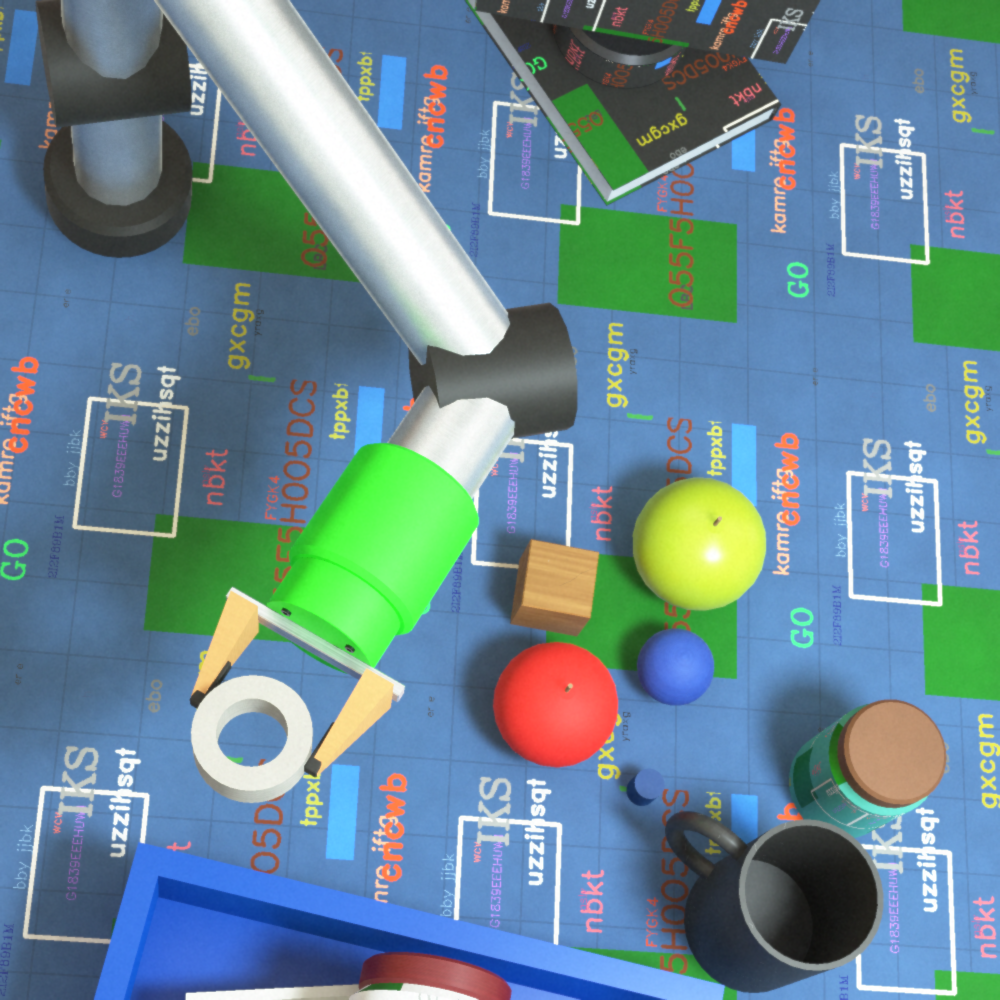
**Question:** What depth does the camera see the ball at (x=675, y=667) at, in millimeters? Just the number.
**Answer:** 1080

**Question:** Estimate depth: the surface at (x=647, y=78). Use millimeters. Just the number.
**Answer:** 1212

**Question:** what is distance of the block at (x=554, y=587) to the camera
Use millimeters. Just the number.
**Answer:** 1087

